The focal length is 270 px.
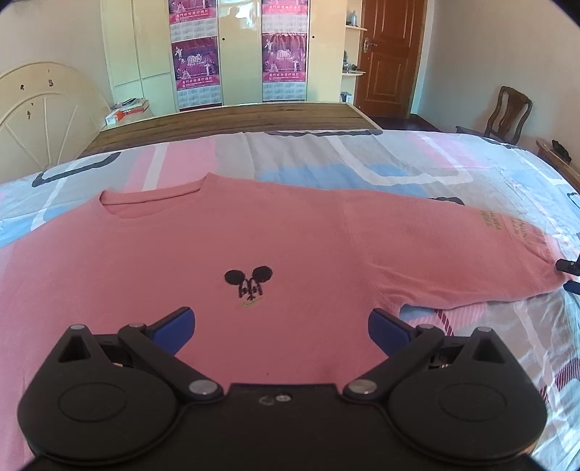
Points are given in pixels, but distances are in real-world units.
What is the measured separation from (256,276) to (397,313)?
140 mm

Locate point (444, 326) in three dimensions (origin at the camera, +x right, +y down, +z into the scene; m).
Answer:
(0.153, 0.079, 0.219)

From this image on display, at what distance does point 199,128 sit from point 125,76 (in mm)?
1192

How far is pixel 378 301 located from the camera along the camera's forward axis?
23.9 centimetres

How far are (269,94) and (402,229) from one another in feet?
7.64

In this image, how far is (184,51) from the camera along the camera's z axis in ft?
5.69

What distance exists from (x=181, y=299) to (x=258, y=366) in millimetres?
98

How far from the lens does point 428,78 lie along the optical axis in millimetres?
2431

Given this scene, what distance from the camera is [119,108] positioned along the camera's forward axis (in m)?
1.79

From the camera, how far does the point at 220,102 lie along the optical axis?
7.050 feet

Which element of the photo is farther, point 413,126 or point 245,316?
point 413,126

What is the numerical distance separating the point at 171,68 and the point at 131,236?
229.9cm

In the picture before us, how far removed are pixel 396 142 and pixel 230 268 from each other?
0.43 meters

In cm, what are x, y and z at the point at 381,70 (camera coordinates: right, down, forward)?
(109.4, -200.2, 246.5)

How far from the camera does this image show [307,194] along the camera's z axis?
0.35 metres

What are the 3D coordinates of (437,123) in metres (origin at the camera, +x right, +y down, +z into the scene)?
(1.770, -1.417, 2.553)

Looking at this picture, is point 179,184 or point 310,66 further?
point 310,66

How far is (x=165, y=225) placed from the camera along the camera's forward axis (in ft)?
1.02

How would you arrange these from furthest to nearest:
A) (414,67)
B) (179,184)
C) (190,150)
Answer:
(414,67) > (190,150) > (179,184)

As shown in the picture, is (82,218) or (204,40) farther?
(204,40)

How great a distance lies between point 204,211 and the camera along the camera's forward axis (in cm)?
32.9

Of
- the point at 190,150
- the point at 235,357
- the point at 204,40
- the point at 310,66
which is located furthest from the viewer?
the point at 310,66

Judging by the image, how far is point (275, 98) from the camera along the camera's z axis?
2220 millimetres
